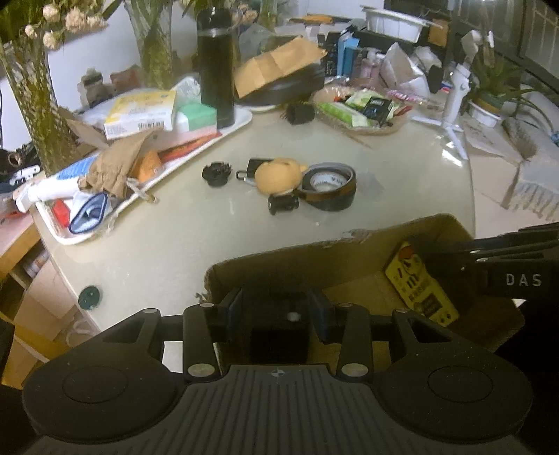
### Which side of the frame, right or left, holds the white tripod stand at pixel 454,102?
right

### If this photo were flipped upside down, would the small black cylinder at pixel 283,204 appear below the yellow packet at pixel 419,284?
yes

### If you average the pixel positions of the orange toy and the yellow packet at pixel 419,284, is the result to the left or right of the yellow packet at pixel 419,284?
left

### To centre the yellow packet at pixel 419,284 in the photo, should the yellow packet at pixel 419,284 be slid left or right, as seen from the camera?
left

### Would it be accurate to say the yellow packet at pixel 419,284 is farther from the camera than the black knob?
no

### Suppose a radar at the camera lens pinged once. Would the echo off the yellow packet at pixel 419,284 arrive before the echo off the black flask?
yes

